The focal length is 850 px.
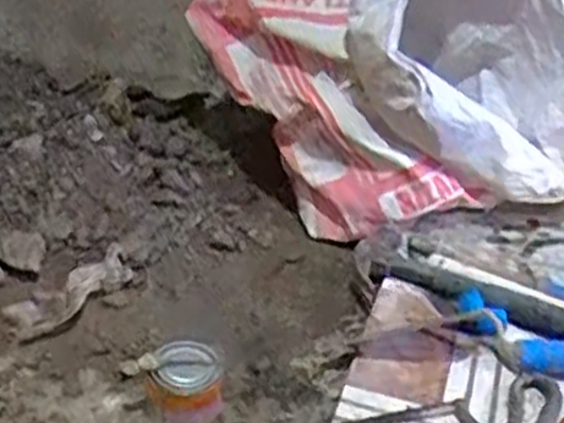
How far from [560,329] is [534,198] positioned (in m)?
0.208

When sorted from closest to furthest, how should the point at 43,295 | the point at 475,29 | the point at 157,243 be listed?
the point at 43,295 < the point at 157,243 < the point at 475,29

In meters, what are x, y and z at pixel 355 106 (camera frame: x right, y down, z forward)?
(0.088, -0.126, 1.032)

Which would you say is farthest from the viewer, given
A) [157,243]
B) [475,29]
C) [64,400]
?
[475,29]

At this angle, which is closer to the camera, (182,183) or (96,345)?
(96,345)

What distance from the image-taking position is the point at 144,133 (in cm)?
116.3

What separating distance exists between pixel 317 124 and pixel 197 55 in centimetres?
33.0

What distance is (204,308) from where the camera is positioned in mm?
924

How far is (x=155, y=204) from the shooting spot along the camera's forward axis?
1.051 meters

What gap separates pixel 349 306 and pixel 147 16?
611 millimetres

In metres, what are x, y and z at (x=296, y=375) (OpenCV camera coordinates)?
(0.014, 0.162, 0.837)

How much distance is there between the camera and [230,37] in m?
1.117

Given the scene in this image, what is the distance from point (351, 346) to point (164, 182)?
36.1 cm

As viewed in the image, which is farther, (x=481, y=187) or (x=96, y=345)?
(x=481, y=187)

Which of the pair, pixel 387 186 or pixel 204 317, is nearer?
pixel 204 317

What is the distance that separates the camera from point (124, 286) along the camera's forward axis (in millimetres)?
931

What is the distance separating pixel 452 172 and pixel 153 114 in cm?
44.8

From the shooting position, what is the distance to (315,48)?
105.8 cm

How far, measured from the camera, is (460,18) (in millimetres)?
1149

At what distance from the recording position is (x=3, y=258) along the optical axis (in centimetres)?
93.7

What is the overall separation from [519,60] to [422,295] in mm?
370

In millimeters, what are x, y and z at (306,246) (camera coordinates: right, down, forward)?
(29, 42, 1035)

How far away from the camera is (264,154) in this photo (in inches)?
46.17
